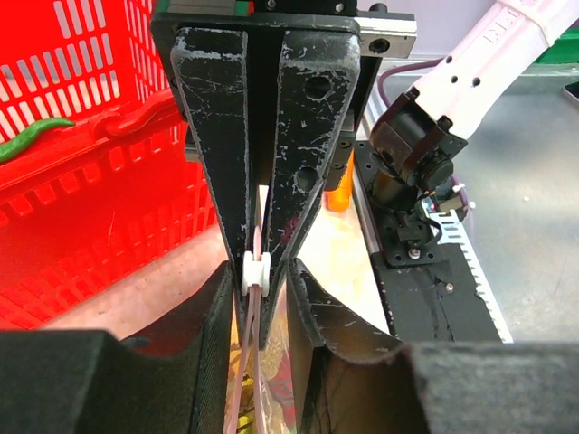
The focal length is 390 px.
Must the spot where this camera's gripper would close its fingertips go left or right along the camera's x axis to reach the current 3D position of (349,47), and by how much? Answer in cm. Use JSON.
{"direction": "right", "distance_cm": 2.7}

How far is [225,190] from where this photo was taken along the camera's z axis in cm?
13.5

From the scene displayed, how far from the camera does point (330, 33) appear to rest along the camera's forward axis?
0.109m

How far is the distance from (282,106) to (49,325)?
1.257 feet

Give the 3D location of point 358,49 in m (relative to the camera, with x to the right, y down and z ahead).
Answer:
(0.019, -0.046, 0.108)

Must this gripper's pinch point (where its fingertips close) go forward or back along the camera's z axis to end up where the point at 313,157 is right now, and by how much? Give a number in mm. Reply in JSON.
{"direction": "back", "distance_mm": 23}

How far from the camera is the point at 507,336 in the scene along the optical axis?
441 millimetres

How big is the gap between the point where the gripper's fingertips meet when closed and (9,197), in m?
0.158

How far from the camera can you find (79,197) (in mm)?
257

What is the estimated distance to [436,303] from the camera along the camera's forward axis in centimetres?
45.1

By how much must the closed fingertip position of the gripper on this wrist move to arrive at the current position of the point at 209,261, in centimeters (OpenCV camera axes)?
(-8.1, 3.2, 29.4)

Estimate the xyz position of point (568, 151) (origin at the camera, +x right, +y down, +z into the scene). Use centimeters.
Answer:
(43.1, -10.2, 63.3)

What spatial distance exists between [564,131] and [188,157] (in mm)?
704

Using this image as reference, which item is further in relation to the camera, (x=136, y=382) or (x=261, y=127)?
(x=261, y=127)

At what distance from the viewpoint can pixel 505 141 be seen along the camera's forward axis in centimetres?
62.8

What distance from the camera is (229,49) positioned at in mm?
105

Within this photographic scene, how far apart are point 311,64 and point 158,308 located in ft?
1.179

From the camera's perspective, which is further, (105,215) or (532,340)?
(532,340)

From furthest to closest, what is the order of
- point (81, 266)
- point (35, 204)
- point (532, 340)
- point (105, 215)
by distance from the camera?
point (532, 340) → point (81, 266) → point (105, 215) → point (35, 204)

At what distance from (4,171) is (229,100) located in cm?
16.2

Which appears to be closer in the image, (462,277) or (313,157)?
(313,157)

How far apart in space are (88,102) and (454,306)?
21.12 inches

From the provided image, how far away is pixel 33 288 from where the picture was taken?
30.5 cm

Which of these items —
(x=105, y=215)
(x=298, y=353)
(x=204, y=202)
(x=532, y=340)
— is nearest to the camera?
(x=298, y=353)

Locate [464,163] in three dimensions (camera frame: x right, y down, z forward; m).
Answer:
(0.254, -0.079, 0.587)

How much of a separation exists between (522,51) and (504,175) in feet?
0.889

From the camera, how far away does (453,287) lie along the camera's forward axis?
463mm
